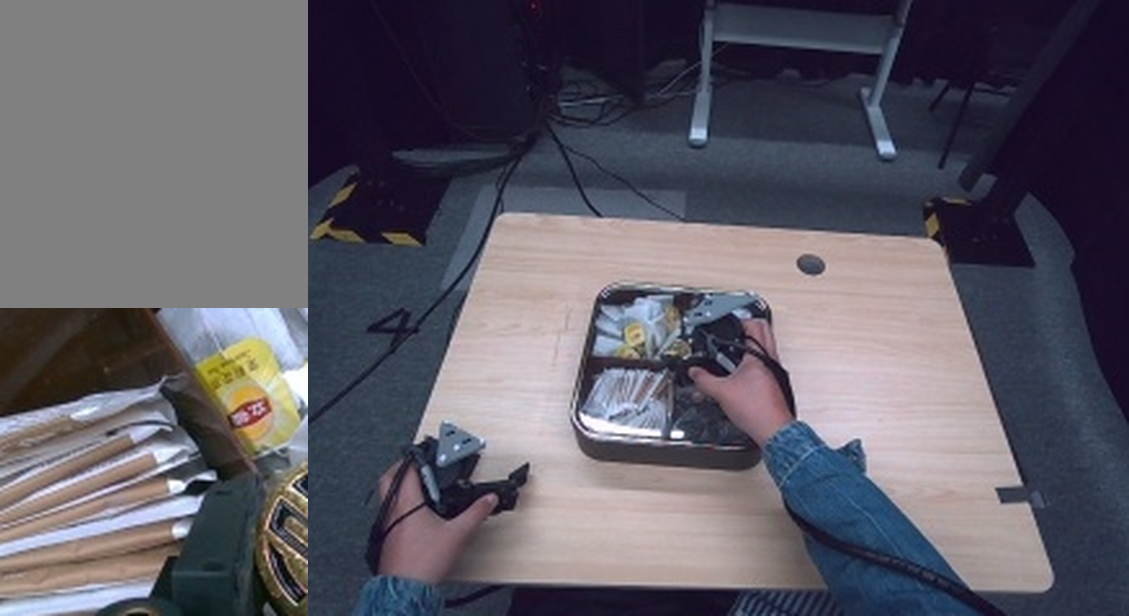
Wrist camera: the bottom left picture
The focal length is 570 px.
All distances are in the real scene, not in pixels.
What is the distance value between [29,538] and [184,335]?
0.08 m

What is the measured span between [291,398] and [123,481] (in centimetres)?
5.2

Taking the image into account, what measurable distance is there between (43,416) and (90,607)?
66 mm

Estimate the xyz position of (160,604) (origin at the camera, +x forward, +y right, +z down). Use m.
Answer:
(0.071, 0.001, 0.017)

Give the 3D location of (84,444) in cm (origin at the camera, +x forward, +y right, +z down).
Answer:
(16.0, -1.7, -0.4)

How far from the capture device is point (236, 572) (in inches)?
2.83

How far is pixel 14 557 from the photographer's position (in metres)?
0.14

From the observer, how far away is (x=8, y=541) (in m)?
0.15

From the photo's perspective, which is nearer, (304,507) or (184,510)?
(304,507)

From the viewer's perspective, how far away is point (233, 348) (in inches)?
6.61

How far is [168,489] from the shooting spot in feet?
0.48

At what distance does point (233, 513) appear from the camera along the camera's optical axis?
0.09 metres

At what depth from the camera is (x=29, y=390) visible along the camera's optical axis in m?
0.20

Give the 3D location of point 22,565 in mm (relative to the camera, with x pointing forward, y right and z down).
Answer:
(137, -28, 23)

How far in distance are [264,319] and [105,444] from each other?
5.9 cm

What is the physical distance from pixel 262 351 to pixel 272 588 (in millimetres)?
97

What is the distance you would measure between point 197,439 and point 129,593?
50 mm

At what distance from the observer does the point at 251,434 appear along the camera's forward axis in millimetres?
163

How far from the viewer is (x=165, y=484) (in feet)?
0.48
